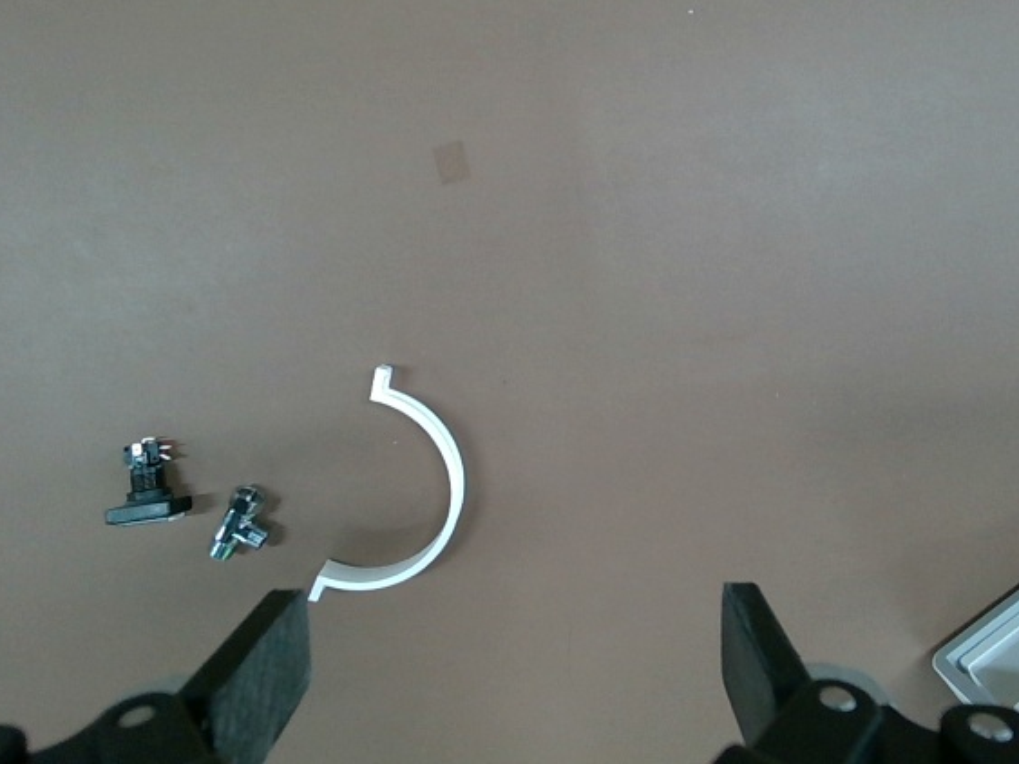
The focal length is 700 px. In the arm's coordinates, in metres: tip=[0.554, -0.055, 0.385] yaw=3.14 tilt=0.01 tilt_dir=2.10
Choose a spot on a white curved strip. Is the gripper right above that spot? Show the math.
White curved strip: pixel (457, 489)
Where the gripper would land: (548, 368)
Gap right in the picture ≈ -0.073 m
Gap up in the picture ≈ -0.091 m
Picture right, in the arm's axes = (cos(yaw), sin(yaw)) = (cos(3.14), sin(3.14)) = (-1.000, 0.002)
Picture up, in the arm's axes = (-sin(yaw), cos(yaw)) = (-0.002, -1.000)
Move = gap right × picture right + gap up × picture up = -0.073 × (-1.000, 0.002) + (-0.091) × (-0.002, -1.000) = (0.073, 0.091) m
Goal = tip + move = (0.554, -0.055) + (0.073, 0.091) = (0.627, 0.036) m
Length of the move = √(0.073² + 0.091²) = 0.117 m
Lined up (within 0.02 m)? 0.117 ≥ 0.02, so no
